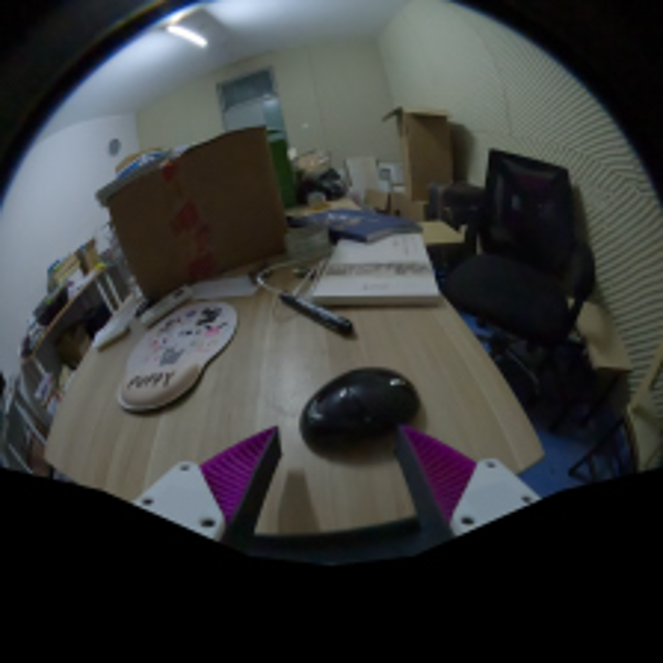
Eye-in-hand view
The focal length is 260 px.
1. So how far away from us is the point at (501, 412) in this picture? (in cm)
18.9
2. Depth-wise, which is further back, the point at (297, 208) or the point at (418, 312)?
point at (297, 208)
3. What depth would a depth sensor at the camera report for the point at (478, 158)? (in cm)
138.3
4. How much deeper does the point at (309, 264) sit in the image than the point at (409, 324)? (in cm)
18.7
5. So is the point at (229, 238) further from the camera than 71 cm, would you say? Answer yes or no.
No
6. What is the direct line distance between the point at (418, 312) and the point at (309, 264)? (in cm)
25.6
